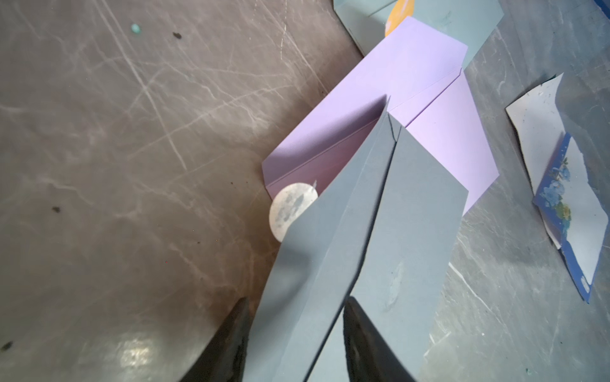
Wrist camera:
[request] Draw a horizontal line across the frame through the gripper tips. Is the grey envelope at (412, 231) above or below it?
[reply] above
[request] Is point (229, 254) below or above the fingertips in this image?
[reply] above
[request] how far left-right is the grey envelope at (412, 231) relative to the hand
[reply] right by 91mm
